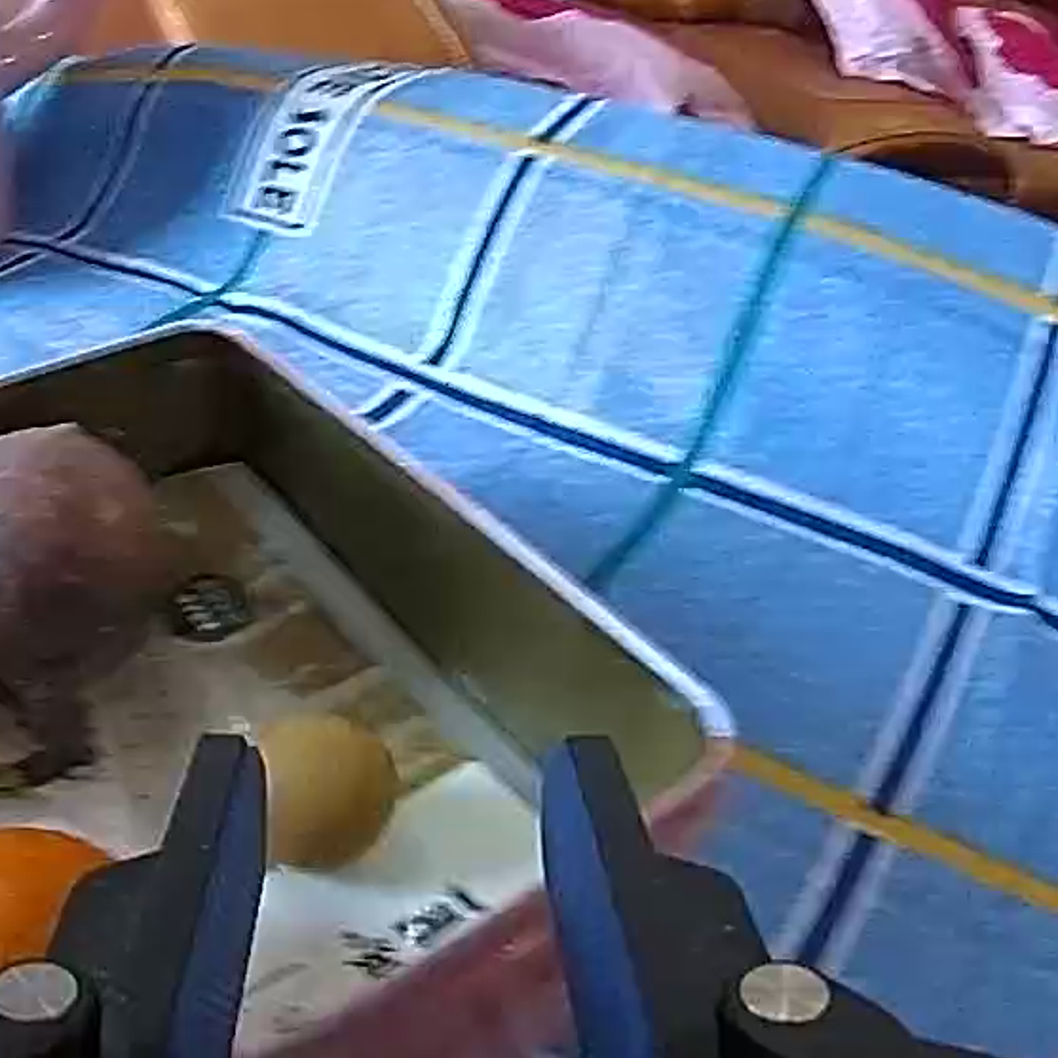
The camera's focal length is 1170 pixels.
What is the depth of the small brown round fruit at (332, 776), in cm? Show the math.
Real span ≈ 2.6 cm
Edges: (327, 714), (340, 867)
Apparent span = √((340 − 327)² + (867 − 714)²) = 154 px
Depth = focal length × real span / apparent span = 1170 × 2.6 / 154 = 19.8 cm
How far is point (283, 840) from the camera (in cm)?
18.1
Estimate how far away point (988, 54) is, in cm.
202.5
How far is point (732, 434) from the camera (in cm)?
28.6
